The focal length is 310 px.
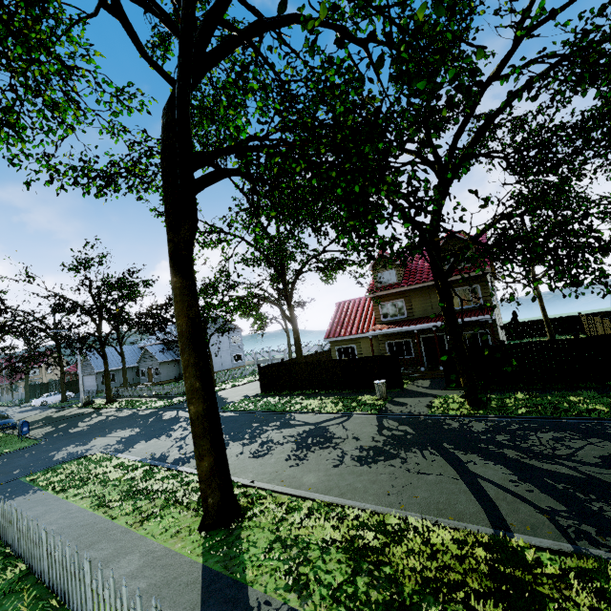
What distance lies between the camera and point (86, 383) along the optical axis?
47.3 meters

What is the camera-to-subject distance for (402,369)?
2117 centimetres

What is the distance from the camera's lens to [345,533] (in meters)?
6.16

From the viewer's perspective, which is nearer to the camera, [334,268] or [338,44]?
[338,44]

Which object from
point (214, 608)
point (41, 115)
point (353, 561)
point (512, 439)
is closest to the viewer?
point (214, 608)

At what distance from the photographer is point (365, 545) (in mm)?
5703

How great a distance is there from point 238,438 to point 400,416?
724 cm

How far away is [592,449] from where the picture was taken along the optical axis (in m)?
8.06

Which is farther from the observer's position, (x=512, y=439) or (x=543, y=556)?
(x=512, y=439)

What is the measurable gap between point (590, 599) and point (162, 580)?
21.7 feet

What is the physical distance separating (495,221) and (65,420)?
111 feet

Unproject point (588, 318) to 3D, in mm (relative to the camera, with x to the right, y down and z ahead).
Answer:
(23743, 1081, 25625)

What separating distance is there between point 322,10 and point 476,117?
1573 cm

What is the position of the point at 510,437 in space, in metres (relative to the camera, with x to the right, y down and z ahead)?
(6.38, 4.12, 9.52)

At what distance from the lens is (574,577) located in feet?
14.6

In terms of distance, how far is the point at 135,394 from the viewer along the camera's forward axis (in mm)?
35000

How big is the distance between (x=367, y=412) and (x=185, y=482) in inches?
327

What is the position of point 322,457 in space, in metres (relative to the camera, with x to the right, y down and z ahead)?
(0.56, 5.06, 10.16)

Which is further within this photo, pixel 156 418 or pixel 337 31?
pixel 156 418

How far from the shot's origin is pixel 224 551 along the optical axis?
607cm

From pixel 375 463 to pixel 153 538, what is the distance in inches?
236

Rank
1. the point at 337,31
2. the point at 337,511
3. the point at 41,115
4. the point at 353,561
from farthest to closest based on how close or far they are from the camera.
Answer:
the point at 41,115, the point at 337,31, the point at 337,511, the point at 353,561

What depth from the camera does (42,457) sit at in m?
15.4
